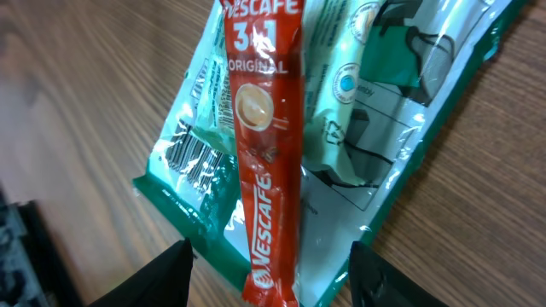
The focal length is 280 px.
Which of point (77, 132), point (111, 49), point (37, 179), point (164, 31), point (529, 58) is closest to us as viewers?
point (529, 58)

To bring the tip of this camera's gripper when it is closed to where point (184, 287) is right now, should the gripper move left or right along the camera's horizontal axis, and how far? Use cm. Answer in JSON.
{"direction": "left", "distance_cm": 2.7}

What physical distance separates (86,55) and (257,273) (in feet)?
0.847

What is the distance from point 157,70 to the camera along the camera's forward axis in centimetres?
20.4

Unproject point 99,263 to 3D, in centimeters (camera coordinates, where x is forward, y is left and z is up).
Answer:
(25.1, 15.7, -10.2)

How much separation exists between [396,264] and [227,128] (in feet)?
0.314

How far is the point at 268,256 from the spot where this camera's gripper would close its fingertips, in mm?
26

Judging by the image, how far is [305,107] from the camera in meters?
0.098

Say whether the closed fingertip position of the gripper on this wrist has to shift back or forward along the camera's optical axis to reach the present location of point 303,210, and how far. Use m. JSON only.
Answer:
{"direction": "forward", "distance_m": 0.039}

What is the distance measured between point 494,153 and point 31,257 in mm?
386

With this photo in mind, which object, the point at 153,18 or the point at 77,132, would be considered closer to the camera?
the point at 153,18

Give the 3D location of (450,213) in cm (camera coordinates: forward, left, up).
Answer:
(11.0, -7.3, -2.4)

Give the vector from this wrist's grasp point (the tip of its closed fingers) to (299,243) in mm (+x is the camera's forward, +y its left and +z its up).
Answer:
(29, -13, -6)

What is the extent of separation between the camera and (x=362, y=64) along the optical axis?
4.55 inches

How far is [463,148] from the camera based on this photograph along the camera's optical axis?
108mm

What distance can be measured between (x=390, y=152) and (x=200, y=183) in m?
0.102

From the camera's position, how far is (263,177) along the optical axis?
10.7 cm

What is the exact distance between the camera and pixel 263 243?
0.389 ft

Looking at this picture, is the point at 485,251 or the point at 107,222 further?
the point at 107,222

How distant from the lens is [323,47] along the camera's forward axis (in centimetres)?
9.2

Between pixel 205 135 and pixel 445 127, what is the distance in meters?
0.104

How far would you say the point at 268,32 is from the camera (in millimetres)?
84

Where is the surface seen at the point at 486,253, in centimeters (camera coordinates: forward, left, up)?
(10.4, -8.2, -3.8)

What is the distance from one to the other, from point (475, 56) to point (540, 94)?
25 mm

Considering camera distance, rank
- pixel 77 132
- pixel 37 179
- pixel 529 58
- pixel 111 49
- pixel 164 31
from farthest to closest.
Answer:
pixel 37 179 → pixel 77 132 → pixel 111 49 → pixel 164 31 → pixel 529 58

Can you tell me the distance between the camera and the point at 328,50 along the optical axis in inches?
3.58

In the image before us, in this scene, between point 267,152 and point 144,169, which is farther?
point 144,169
